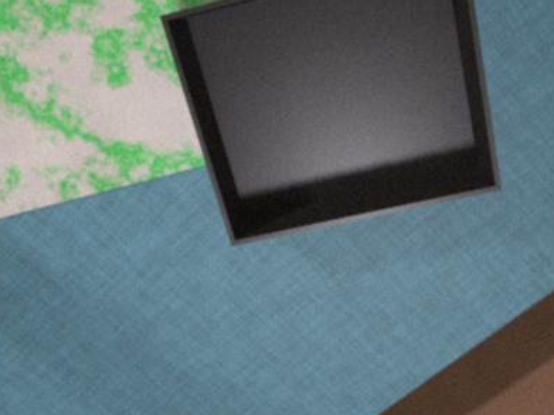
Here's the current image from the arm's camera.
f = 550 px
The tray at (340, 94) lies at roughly 15 inches from the camera.
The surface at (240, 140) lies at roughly 15 inches from the camera.
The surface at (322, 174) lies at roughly 16 inches from the camera.
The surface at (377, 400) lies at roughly 18 inches from the camera.
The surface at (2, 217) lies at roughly 17 inches from the camera.
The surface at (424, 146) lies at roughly 15 inches from the camera.
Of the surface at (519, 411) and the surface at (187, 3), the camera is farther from the surface at (519, 411).
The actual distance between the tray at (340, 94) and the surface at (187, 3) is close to 5 inches.
